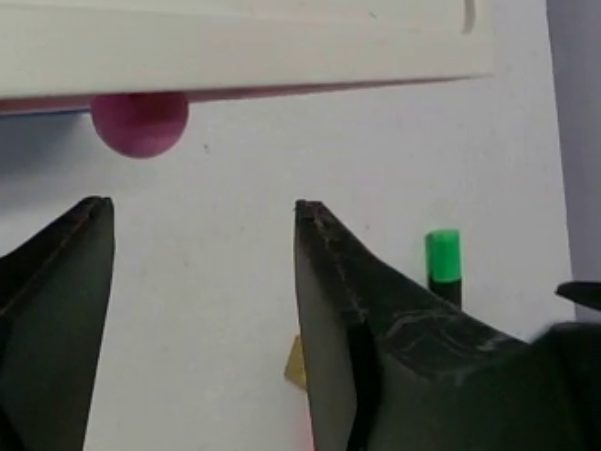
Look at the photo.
<question>how much further does the gripper need to advance to be level with the green highlighter located at (444, 245)
Reply in plain English.</question>
<answer>About 167 millimetres along the axis.</answer>
<question>Side offset from my fingertips to the green highlighter located at (444, 245)? Reply in plain English.</question>
<answer>152 millimetres right.</answer>
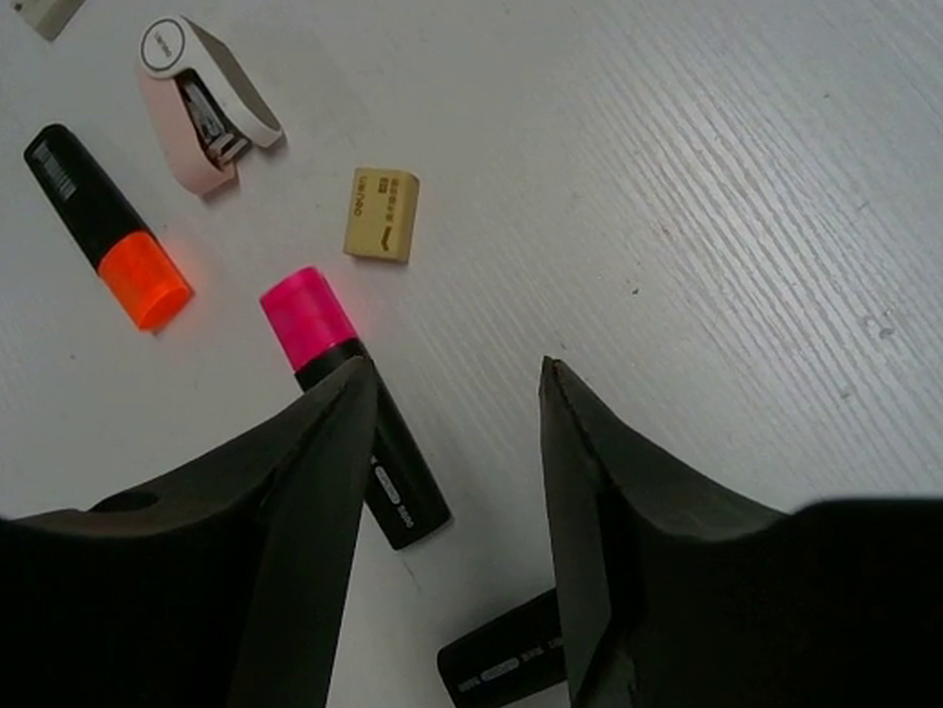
<question>how much further does the gripper need to advance to be level with the orange highlighter located at (127, 255)
Reply in plain English.</question>
<answer>About 108 millimetres along the axis.</answer>
<question>Side offset from my fingertips to the orange highlighter located at (127, 255)? Reply in plain English.</question>
<answer>138 millimetres left.</answer>
